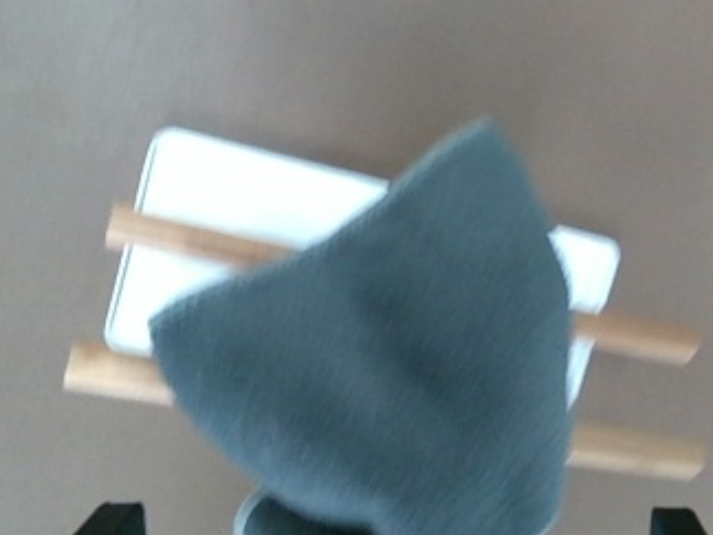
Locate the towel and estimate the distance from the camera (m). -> 397,364, 0.242 m
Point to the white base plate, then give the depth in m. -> 240,190, 0.403 m
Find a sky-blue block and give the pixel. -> sky-blue block not visible
